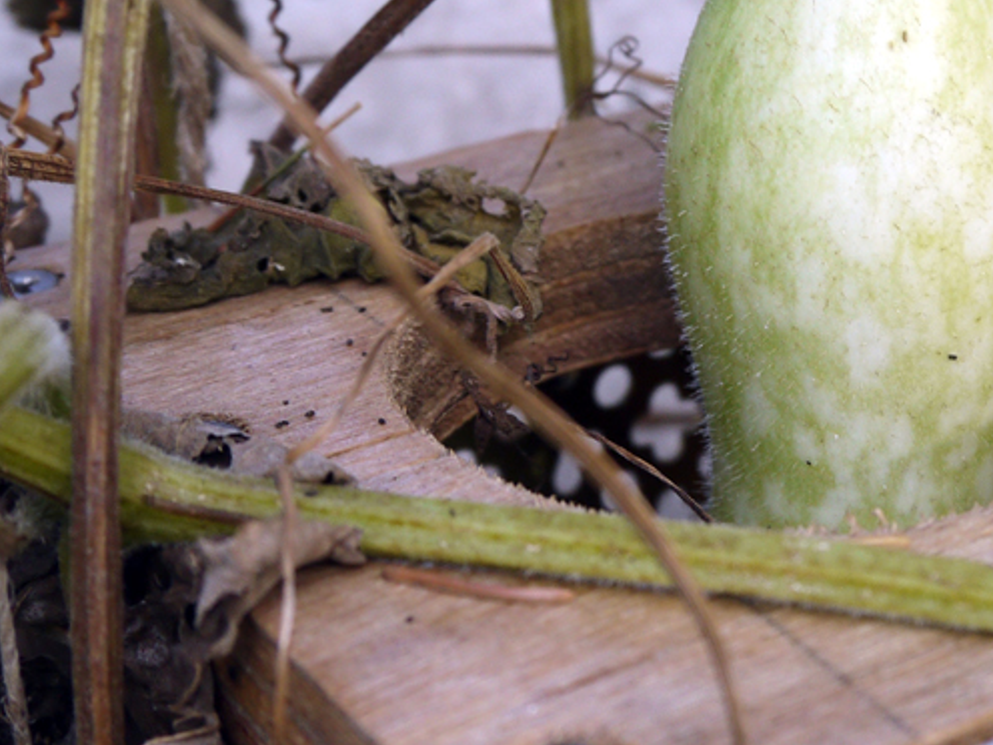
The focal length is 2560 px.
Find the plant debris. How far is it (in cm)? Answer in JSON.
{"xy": [337, 257], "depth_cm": 31.7}
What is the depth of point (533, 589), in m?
0.249
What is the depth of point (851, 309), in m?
0.280
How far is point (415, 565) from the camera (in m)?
0.254
